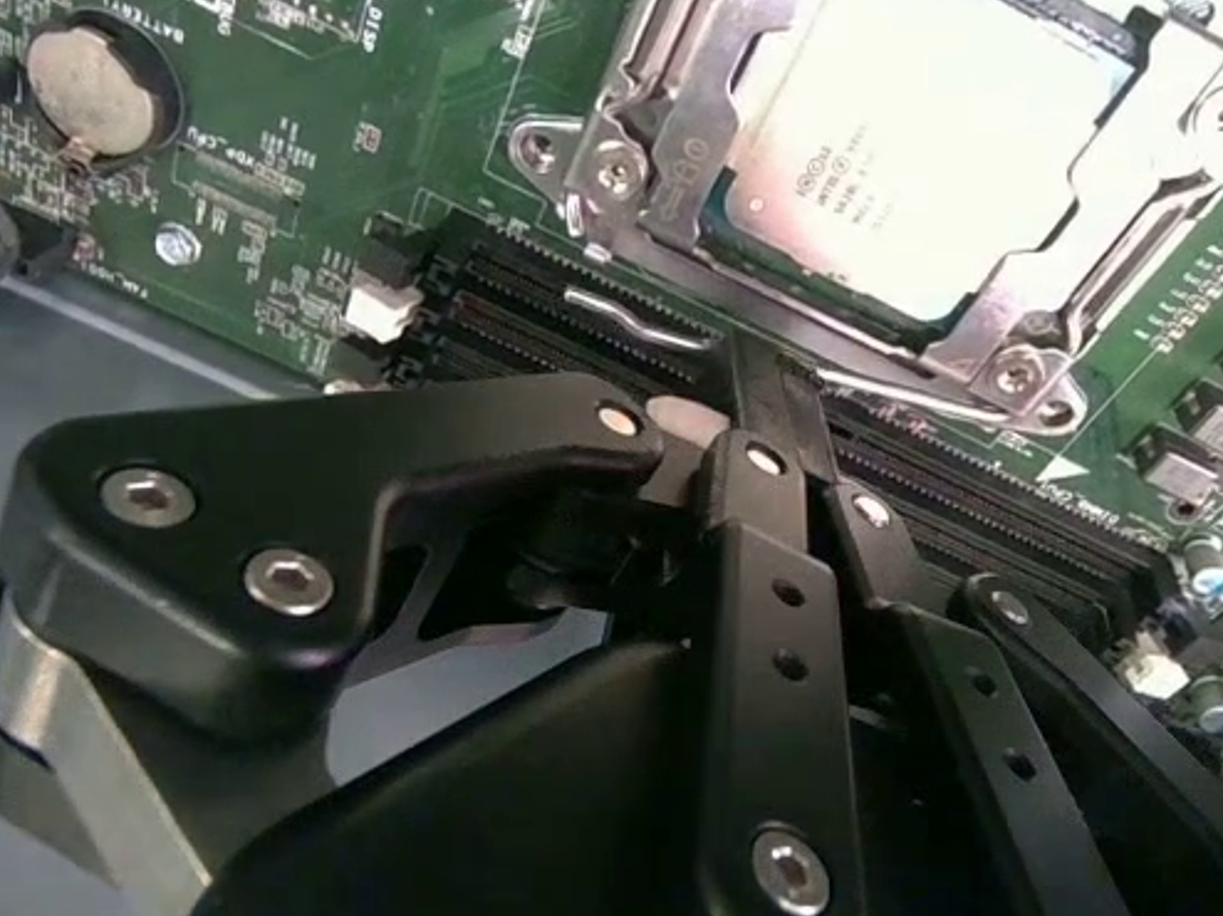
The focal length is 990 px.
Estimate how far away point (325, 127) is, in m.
0.16
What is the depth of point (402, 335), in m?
0.16
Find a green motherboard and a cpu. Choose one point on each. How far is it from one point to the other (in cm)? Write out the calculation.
Green motherboard: pixel (345, 3), depth ≈ 14.4 cm
Cpu: pixel (929, 132), depth ≈ 13.4 cm
Gap across the image ≈ 8.7 cm
Depth gap = 14.4 - 13.4 = 1.0 cm
Total distance = sqrt(gap across the image^2 + depth gap^2) = sqrt(8.7^2 + 1.0^2) = 8.8 cm
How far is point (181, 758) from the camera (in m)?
0.07
